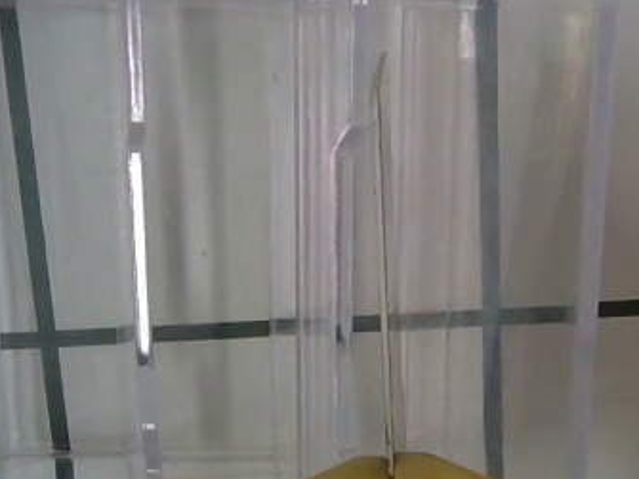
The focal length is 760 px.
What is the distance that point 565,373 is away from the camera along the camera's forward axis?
0.568 feet

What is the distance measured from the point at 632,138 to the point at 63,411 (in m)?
0.142

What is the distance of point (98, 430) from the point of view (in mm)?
178

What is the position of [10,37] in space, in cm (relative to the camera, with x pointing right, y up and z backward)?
(-6.4, 4.2, -16.0)

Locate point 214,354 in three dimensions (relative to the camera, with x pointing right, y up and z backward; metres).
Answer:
(-0.023, -0.026, -0.173)

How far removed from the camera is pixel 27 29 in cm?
16.0

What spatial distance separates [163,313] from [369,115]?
0.064 meters

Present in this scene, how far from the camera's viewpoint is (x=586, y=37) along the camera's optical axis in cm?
15.7

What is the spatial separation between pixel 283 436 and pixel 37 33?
0.103 m

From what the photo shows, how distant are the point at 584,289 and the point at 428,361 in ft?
0.130

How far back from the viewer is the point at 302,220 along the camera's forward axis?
16.6cm

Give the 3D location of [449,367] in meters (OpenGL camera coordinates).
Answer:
(0.030, -0.029, -0.173)

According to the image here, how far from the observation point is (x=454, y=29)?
0.515ft

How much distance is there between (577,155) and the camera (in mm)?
162

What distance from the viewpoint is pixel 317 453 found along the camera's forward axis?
177 millimetres

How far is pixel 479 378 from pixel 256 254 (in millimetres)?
59

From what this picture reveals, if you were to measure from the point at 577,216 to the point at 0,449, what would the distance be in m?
0.143

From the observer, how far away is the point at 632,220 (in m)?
0.165
